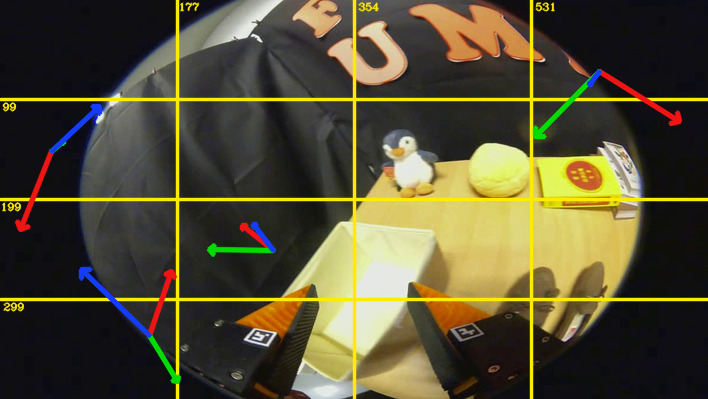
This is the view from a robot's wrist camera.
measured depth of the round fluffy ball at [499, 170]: 34.6 centimeters
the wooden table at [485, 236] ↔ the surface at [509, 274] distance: 11.7 centimeters
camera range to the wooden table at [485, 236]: 33.6 centimeters
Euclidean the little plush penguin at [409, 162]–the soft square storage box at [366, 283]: 40.8 centimeters
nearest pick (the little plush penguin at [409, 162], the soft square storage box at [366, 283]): the soft square storage box
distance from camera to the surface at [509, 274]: 23.9 centimeters
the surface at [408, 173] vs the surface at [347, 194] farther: the surface at [347, 194]
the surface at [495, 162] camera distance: 34.7 centimeters
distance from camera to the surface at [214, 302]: 51.1 centimeters
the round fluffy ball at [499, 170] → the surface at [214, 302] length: 106.4 centimeters
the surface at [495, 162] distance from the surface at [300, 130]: 82.9 centimeters
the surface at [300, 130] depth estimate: 86.8 centimeters
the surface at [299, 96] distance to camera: 81.4 centimeters
